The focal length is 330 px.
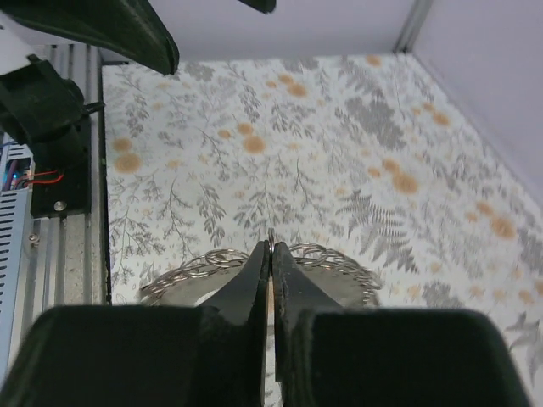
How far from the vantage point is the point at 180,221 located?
1.513 ft

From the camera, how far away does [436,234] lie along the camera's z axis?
51.4cm

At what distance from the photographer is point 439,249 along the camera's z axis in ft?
1.633

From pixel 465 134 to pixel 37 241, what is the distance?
0.755 m

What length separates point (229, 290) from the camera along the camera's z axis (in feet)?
0.298

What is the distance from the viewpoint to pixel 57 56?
2.025 feet

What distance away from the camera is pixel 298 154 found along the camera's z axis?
56.5cm

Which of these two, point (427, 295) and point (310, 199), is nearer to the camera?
point (427, 295)

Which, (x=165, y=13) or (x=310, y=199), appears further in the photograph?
(x=165, y=13)

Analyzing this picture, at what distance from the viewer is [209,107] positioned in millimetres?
600

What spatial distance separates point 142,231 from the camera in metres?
0.444

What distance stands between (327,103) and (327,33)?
0.240 meters

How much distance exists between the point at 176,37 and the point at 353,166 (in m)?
0.457

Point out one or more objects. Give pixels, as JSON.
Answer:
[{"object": "keyring", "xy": [204, 264]}]

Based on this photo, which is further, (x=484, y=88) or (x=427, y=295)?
(x=484, y=88)

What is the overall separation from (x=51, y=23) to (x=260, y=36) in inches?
26.79

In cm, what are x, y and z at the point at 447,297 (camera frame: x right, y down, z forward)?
(23.9, 12.4, 45.6)

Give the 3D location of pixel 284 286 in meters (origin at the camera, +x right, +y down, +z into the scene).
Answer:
(0.003, 0.022, 0.094)
